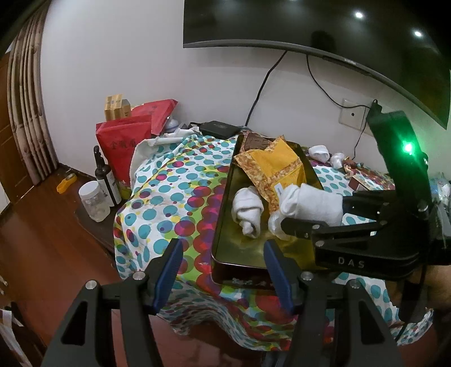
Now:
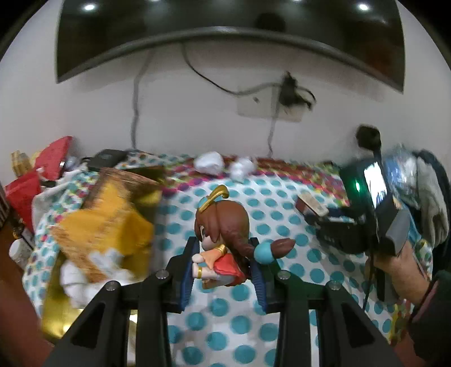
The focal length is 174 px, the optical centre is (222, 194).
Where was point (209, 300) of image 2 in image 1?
hidden
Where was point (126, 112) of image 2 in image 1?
[247, 94]
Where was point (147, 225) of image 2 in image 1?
[304, 178]
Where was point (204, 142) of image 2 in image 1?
[309, 137]
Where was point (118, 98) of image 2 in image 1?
[242, 80]
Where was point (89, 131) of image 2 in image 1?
[200, 100]
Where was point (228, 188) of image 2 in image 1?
[334, 173]
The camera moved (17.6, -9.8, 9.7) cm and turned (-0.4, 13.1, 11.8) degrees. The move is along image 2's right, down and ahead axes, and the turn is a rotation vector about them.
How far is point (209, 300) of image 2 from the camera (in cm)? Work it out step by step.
Match in image 1: hidden, so can't triangulate
Depth ≈ 18.3 cm
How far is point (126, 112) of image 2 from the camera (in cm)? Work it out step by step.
Match in image 1: (247, 94)
Lens distortion: too large to triangulate
Depth ≈ 40.2 cm
